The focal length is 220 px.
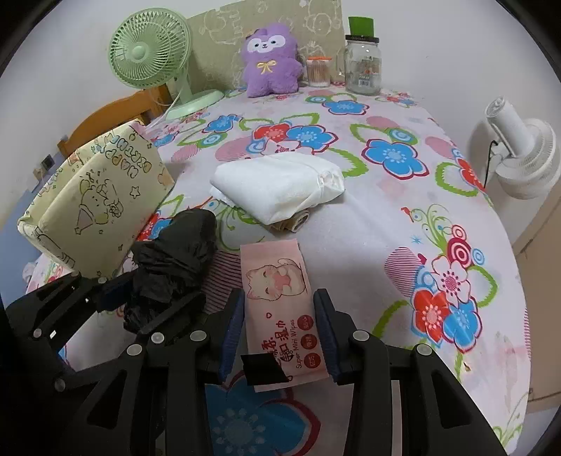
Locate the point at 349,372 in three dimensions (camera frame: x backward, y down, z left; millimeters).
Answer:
(-63, 47, -25)

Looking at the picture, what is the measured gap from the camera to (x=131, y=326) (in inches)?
4.13

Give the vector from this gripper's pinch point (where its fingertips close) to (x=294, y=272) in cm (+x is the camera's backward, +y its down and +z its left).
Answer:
(-0.1, -1.7, -0.9)

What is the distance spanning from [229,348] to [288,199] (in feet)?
0.31

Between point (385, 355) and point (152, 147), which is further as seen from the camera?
point (152, 147)

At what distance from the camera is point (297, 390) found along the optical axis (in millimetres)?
101

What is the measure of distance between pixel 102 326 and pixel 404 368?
0.23 m

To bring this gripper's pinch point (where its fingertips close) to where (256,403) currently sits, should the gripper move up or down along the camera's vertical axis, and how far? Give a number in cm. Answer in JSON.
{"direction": "down", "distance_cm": 5.8}

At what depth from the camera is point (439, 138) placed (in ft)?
0.78

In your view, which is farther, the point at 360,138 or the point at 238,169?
the point at 360,138

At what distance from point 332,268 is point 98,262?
200 millimetres

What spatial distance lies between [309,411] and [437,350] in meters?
0.09

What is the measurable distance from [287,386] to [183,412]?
7.0 cm

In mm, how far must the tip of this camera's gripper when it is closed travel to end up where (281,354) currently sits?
35

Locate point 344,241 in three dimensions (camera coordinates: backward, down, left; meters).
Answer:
(-0.155, 0.001, -0.048)

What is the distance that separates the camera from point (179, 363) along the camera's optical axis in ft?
0.20

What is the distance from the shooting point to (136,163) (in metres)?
0.17

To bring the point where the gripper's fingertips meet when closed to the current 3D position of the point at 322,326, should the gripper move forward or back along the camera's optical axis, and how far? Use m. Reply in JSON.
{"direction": "back", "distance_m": 0.036}

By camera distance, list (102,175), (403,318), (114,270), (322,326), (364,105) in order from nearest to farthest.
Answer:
(322,326) → (403,318) → (102,175) → (114,270) → (364,105)

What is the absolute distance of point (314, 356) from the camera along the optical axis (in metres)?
0.10

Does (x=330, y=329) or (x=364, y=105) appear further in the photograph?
(x=364, y=105)

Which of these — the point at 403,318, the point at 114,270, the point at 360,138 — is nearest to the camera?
the point at 403,318

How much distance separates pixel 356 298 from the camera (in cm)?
12.8

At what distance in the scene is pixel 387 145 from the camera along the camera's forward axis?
227 mm

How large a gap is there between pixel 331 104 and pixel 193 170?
0.27 m

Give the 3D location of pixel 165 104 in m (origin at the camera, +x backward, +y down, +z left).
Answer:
(-0.542, -0.451, 0.378)

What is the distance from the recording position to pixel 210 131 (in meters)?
0.32
